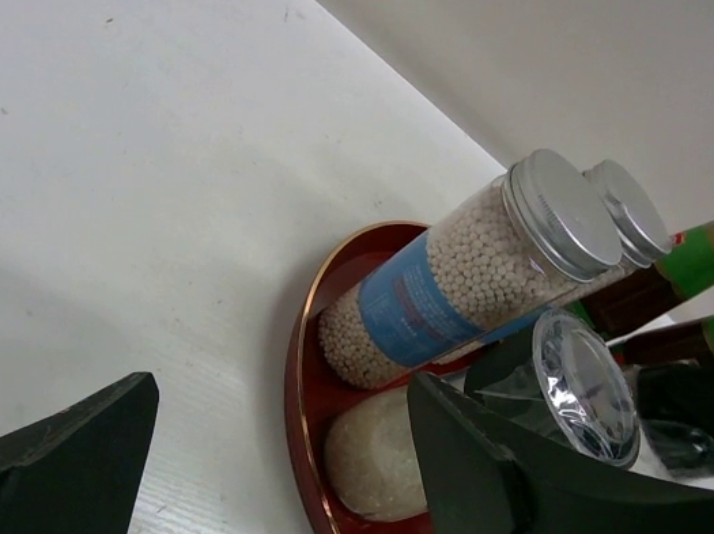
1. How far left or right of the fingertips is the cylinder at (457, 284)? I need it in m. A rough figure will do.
I'd say 0.08 m right.
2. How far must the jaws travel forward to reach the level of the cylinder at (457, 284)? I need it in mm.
Roughly 79 mm.
